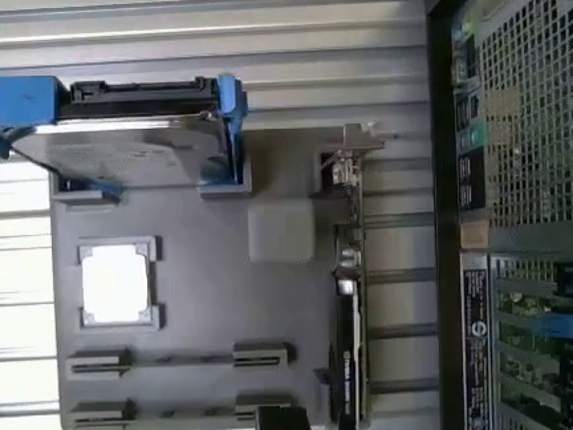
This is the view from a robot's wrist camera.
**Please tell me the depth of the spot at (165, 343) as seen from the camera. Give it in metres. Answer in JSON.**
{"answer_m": 0.349}

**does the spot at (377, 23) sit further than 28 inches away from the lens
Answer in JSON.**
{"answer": false}

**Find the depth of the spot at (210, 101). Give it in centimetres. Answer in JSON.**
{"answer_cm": 21.7}

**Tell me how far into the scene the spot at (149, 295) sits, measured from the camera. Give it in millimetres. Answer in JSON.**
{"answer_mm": 341}

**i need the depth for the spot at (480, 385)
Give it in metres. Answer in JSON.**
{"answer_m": 0.357}

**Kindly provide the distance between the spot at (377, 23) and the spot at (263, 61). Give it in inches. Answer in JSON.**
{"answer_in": 3.4}

